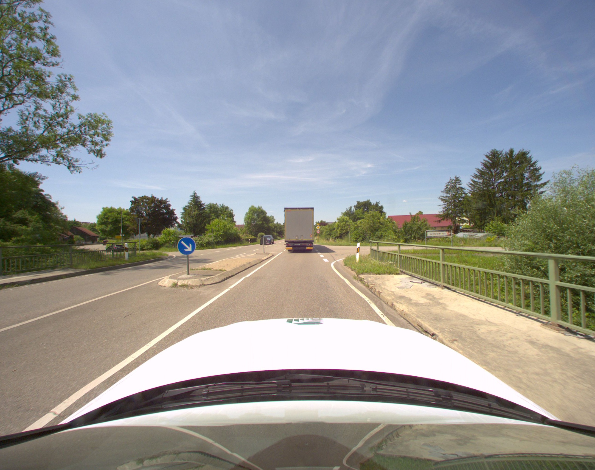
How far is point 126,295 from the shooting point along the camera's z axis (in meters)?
5.60

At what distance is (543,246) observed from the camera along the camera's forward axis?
6531mm

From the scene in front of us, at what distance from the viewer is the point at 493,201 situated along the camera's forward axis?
57.6 m

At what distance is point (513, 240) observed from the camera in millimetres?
7363

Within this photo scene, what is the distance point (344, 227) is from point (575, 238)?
36.1m

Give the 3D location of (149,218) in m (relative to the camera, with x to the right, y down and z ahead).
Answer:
(-39.34, -3.77, 57.49)

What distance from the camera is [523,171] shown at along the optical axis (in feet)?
185

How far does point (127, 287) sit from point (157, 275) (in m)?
2.19

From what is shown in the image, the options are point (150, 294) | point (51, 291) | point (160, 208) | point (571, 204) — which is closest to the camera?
point (150, 294)

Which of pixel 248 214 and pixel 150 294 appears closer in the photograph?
pixel 150 294

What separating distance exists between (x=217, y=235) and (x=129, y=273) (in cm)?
2716

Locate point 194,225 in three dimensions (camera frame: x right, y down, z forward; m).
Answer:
(-31.12, -2.30, 64.34)

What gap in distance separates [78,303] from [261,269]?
5.82 m

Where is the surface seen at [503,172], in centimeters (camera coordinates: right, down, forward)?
(4846, -1440, 5350)

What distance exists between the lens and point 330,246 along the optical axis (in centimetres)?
3174

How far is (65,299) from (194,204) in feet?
214

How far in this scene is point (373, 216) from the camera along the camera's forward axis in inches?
1397

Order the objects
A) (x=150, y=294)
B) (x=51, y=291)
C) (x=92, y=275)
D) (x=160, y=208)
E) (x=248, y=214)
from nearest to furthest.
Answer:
(x=150, y=294) → (x=51, y=291) → (x=92, y=275) → (x=160, y=208) → (x=248, y=214)

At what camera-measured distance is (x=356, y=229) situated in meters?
39.2

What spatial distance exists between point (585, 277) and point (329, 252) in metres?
15.4

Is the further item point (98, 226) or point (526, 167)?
point (98, 226)

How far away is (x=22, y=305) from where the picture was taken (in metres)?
4.90
